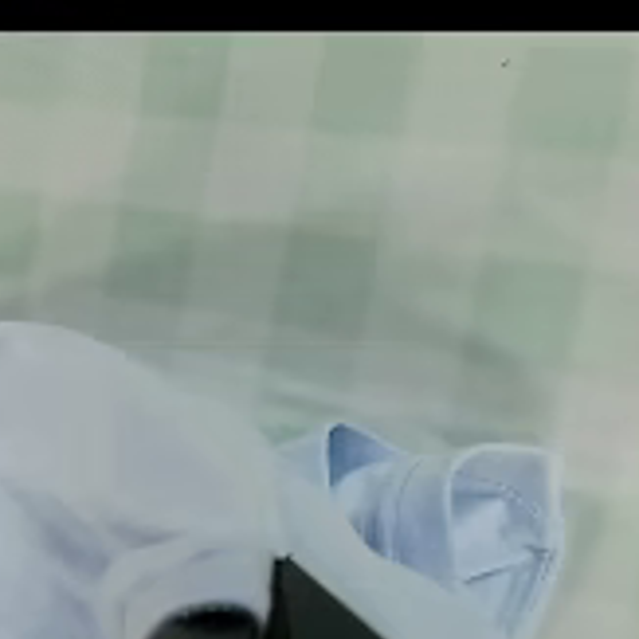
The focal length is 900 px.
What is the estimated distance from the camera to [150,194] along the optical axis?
0.40 meters

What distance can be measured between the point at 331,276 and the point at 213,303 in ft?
0.17

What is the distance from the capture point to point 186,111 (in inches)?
15.48

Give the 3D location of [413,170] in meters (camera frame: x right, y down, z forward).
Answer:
(0.037, -0.058, 0.364)

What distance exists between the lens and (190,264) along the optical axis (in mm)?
387

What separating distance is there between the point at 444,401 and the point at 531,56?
133 millimetres

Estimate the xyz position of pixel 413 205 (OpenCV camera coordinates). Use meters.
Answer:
(0.037, -0.044, 0.362)

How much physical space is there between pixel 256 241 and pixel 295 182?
2.9 cm

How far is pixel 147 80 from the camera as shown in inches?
15.77

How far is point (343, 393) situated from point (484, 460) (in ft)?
0.20

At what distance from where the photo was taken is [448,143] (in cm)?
36.1

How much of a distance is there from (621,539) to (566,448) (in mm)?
38

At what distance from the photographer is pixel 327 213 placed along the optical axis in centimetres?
37.2

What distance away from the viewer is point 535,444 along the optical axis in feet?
1.12

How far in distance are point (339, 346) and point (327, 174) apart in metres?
0.07

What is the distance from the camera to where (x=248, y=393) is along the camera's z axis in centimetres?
37.3

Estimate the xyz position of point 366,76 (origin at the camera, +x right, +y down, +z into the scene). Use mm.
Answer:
(18, -96, 371)

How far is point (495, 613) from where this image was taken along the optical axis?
0.33 m
